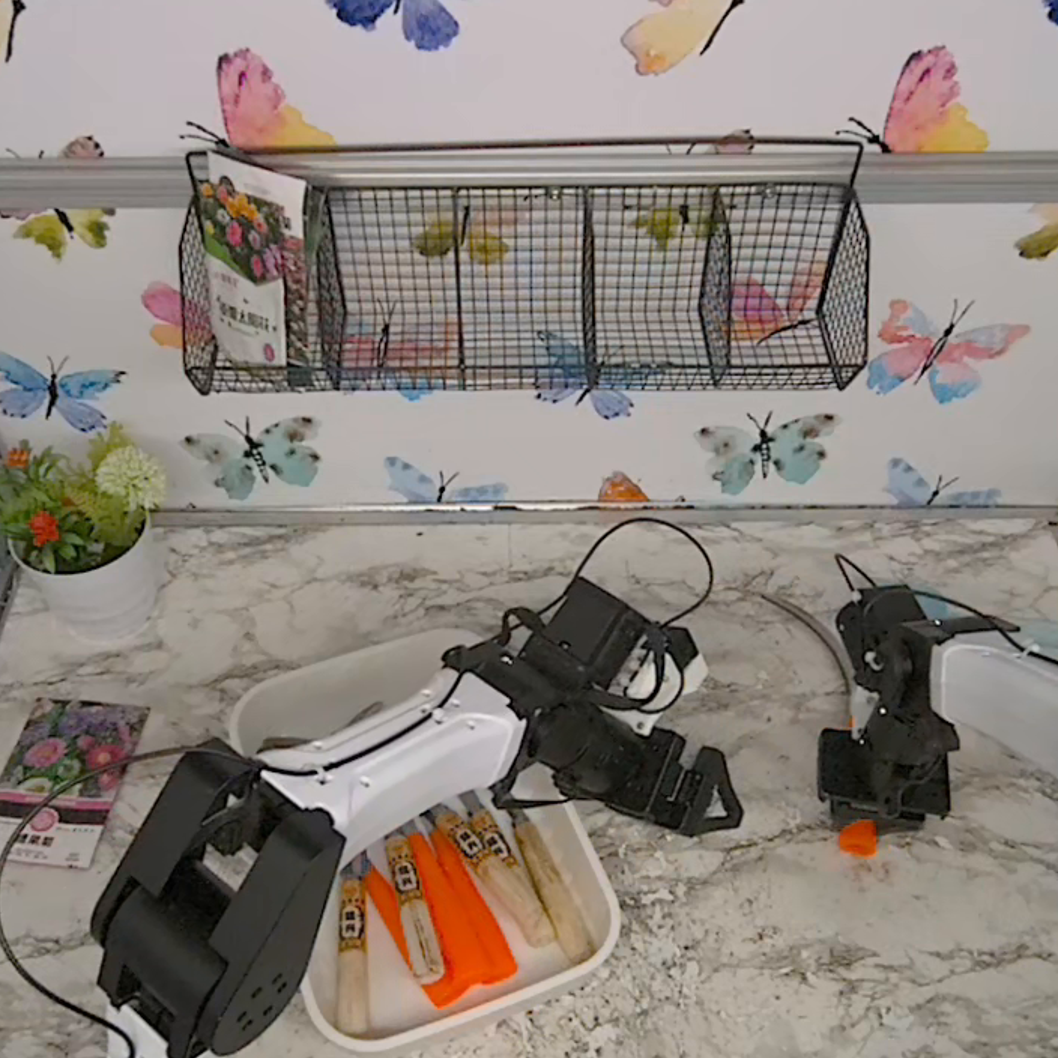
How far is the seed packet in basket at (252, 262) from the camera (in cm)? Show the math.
Real size ≈ 15.9 cm
Endpoints: (252, 161), (252, 364)
Size in pixels = 364 - 161 = 203 px
Focal length ≈ 1130 px
Distance = focal length × real size / size in pixels = 1130 × 15.9 / 203 = 88.5 cm
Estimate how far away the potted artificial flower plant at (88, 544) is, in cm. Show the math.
Real size ≈ 18.0 cm
Endpoints: (68, 455), (108, 633)
Size in pixels = √((108 - 68)² + (633 - 455)²) = 182 px
Distance = focal length × real size / size in pixels = 1130 × 18.0 / 182 = 111.8 cm
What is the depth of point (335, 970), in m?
0.897
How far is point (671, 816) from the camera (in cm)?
80.9
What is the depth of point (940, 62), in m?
0.908
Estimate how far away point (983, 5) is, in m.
0.879
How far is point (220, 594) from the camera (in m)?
1.167
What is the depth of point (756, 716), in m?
1.070
